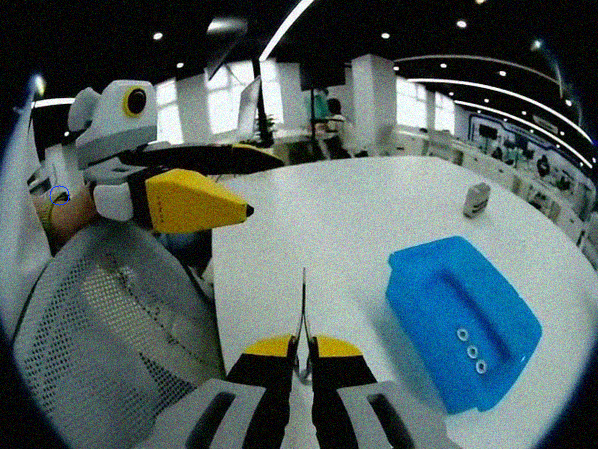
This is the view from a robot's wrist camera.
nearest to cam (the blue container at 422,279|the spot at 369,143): the blue container at 422,279
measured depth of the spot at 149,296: 13.0 cm
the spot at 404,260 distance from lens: 17.4 cm
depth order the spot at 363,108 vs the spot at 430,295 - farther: the spot at 363,108
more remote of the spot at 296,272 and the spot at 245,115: the spot at 245,115
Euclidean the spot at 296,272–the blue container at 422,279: 15.4 cm
